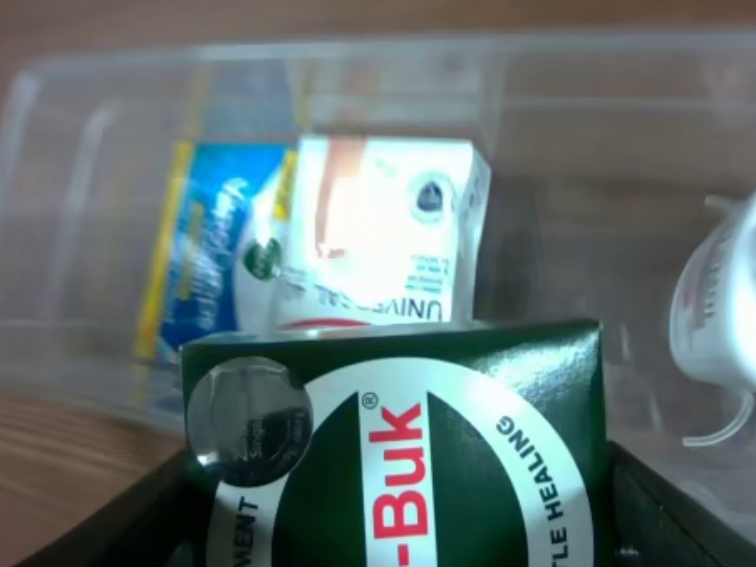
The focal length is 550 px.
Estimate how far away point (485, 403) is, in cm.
7.9
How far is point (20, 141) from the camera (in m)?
0.37
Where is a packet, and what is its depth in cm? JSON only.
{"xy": [403, 440], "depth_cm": 7.8}
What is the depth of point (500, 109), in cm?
26.6
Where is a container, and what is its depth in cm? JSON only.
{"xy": [627, 124], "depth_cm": 24.5}
